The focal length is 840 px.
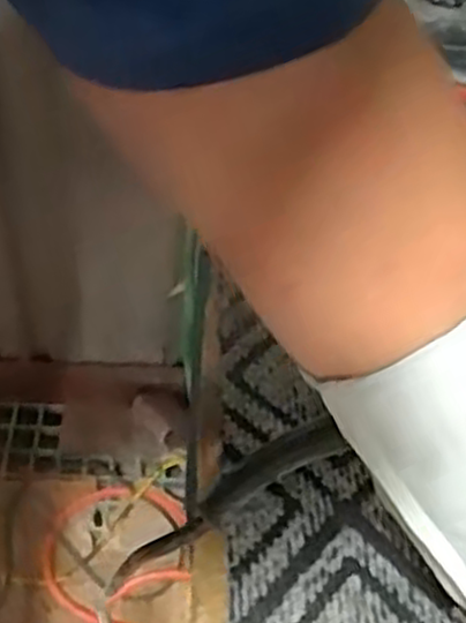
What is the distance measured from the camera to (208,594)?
41.2 cm

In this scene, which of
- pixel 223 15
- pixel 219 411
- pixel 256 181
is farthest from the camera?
pixel 219 411

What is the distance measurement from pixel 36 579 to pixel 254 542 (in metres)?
0.892

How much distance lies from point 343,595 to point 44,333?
38.87 inches

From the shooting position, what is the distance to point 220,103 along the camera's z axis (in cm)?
22.2

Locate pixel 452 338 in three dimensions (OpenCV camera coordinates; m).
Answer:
(0.060, 0.007, 0.228)

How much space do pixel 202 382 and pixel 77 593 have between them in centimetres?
80.9

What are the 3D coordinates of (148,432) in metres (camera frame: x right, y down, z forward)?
(-0.135, 0.191, 1.364)

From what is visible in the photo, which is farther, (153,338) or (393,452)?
(153,338)

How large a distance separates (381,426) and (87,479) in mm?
1127

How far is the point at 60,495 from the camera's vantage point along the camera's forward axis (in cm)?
130.3

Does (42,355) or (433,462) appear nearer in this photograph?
(433,462)

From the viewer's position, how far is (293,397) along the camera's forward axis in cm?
47.9

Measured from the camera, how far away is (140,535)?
1263 millimetres

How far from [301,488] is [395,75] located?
0.270 meters

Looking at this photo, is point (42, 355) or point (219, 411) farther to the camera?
point (42, 355)

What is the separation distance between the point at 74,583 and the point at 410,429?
105.0 cm

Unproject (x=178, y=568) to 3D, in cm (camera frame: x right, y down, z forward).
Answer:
(-7.7, 35.8, 121.7)

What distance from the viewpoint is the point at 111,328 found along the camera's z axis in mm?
1344

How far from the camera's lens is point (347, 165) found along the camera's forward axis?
216 mm

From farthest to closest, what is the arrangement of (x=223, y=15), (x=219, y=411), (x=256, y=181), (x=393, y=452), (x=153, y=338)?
(x=153, y=338), (x=219, y=411), (x=393, y=452), (x=256, y=181), (x=223, y=15)

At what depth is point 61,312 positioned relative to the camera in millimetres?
1299

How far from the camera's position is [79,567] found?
1.214 m
